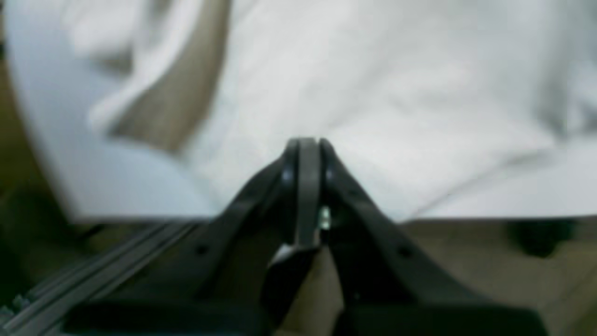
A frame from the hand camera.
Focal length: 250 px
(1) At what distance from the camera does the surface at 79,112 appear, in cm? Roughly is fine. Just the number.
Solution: 16
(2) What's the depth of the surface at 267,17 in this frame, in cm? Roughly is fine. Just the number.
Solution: 10
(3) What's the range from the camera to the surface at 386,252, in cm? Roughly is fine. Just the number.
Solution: 6
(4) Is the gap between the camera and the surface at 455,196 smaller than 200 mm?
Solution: Yes.
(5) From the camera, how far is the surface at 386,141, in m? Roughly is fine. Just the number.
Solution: 0.10
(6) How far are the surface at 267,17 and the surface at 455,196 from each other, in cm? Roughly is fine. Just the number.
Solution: 11
